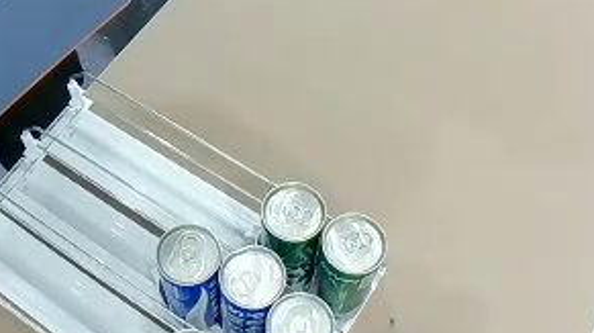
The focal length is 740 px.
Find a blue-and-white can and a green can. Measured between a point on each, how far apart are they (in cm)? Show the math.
Blue-and-white can: at (303, 323), depth: about 54.2 cm
Green can: at (352, 254), depth: about 56.5 cm
Difference in the image plane: about 6.4 cm
Depth difference = 56.5 - 54.2 = 2.3 cm
Distance = sqrt(difference in the image plane^2 + depth difference^2) = sqrt(6.4^2 + 2.3^2) = 6.8 cm
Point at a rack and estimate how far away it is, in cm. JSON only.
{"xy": [58, 244], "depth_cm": 71.2}
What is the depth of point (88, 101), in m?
0.78
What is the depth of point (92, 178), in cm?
74.4
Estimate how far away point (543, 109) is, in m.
0.80
